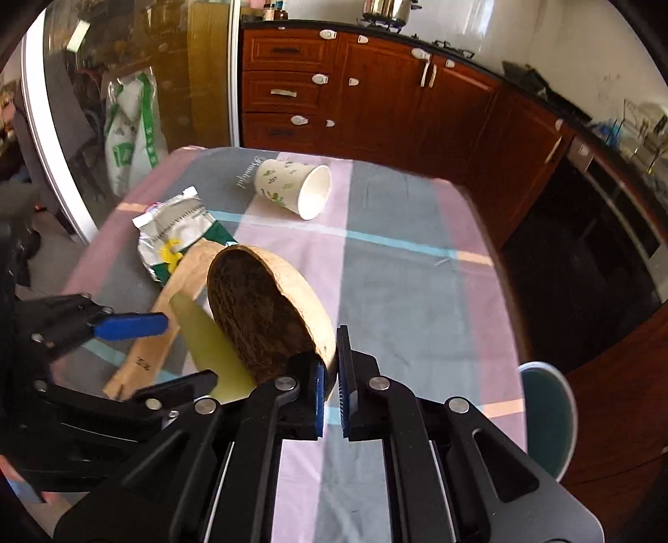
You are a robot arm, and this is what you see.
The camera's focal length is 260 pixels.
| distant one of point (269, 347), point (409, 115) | point (409, 115) |
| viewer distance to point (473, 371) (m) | 0.22 |
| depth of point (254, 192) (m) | 0.34 |
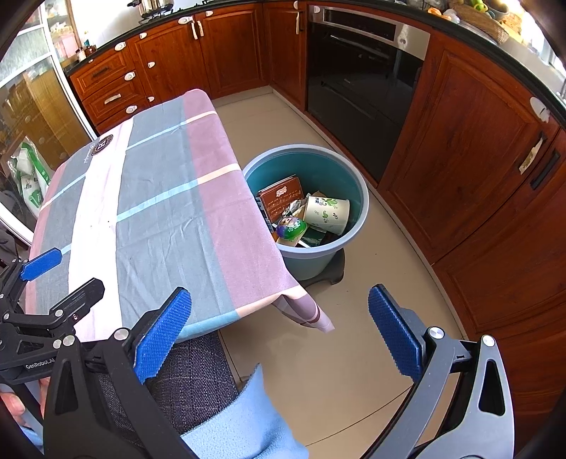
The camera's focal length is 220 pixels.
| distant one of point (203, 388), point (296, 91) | point (296, 91) |
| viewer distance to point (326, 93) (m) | 0.81 |
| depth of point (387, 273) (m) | 0.72 |
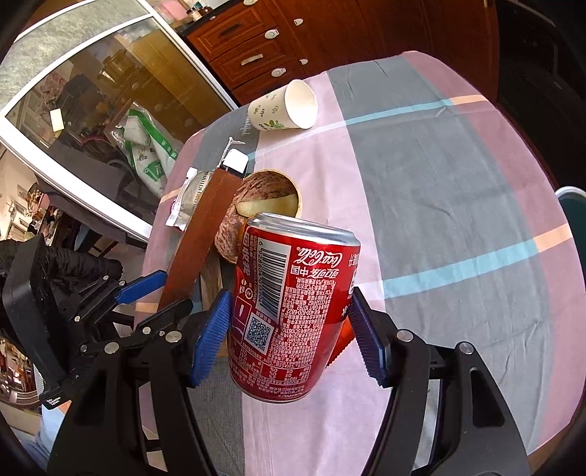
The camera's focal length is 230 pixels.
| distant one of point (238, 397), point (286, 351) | point (238, 397) |
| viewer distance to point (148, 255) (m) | 0.33 |
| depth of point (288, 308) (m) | 0.08 |
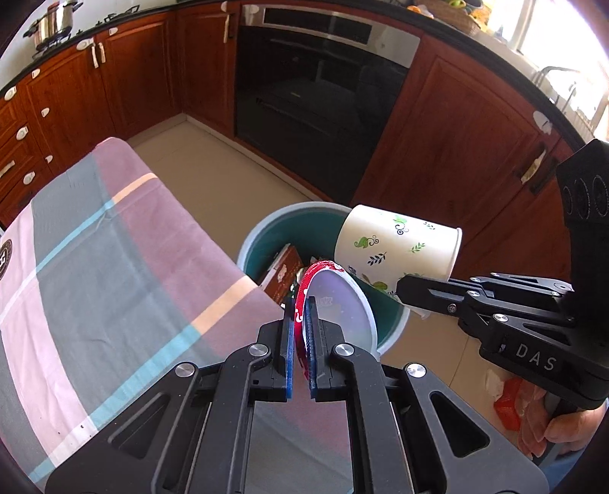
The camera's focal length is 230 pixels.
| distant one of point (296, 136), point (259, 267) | point (296, 136) |
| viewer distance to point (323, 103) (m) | 0.57 |
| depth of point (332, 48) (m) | 0.43 |
